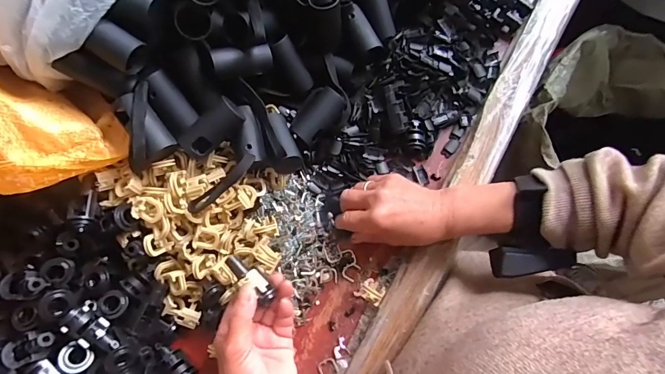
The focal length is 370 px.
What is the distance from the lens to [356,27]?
1.308 ft

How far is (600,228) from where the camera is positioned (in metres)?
0.308

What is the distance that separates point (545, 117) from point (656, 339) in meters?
0.292

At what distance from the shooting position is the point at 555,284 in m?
0.351

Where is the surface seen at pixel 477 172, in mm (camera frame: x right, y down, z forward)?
(161, -16, 409)

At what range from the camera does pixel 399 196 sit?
1.158 ft

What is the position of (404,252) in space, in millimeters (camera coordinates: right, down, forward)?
(77, 70, 395)

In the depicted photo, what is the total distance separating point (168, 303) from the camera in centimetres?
37.5

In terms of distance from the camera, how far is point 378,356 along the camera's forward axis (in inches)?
14.42

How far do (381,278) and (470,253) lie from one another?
0.445 ft

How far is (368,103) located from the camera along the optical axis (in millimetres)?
414

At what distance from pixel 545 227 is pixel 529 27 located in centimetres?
27.0

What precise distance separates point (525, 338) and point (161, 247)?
32.1 centimetres

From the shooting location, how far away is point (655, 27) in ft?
1.838

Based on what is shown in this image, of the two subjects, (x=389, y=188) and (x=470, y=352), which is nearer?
(x=470, y=352)

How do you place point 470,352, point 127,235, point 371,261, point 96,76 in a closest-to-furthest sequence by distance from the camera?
point 470,352 < point 96,76 < point 127,235 < point 371,261

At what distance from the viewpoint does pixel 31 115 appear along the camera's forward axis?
323 millimetres

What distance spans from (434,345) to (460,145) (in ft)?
0.738

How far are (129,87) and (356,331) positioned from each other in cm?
32.6

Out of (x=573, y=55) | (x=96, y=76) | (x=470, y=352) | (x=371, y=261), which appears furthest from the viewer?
(x=573, y=55)

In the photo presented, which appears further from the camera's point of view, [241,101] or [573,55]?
[573,55]

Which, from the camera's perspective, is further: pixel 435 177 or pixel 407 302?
pixel 435 177

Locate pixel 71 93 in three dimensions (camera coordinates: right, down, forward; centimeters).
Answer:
(-26.7, -9.6, 37.9)
